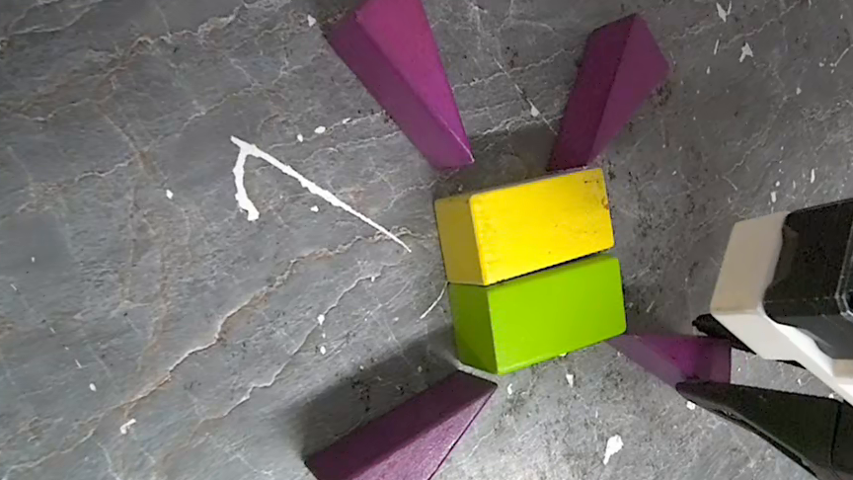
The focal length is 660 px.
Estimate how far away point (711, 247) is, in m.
0.32
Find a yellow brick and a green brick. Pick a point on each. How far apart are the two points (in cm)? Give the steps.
Yellow brick: at (525, 225), depth ≈ 23.1 cm
Green brick: at (535, 313), depth ≈ 23.3 cm
Offset across the image ≈ 2.9 cm
Depth offset = 23.3 - 23.1 = 0.2 cm
Straight-line distance = sqrt(offset across the image^2 + depth offset^2) = sqrt(2.9^2 + 0.2^2) = 2.9 cm
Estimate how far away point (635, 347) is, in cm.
27.7
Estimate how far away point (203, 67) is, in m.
0.20
